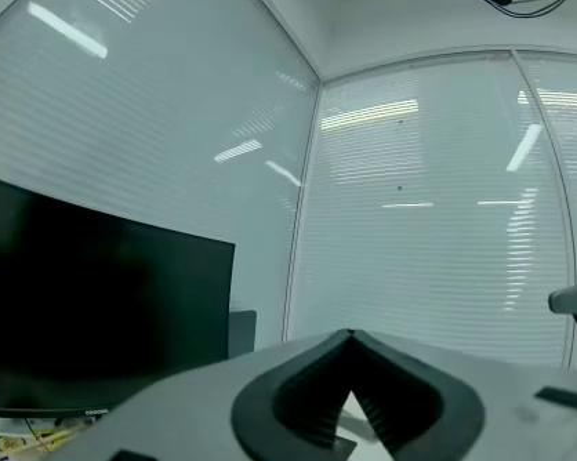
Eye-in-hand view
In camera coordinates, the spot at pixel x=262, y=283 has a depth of 86 centimeters.
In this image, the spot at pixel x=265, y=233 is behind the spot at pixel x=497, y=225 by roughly 38 centimeters.
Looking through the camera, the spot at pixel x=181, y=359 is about 41 centimeters away.
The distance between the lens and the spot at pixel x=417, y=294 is 64 centimeters.
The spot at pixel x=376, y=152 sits 86 centimeters from the camera.
